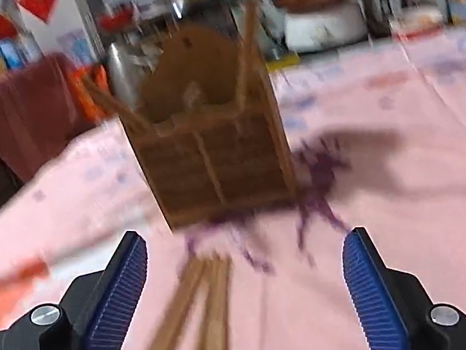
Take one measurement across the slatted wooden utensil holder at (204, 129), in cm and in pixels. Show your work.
Physical size: about 19.2 cm
Edges: (168, 37), (233, 209)
Size in the image = sqrt((233 - 168)^2 + (209 - 37)^2) = 184 px
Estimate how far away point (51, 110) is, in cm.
202.8
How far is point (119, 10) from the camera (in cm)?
222.3
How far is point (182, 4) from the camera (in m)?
0.41
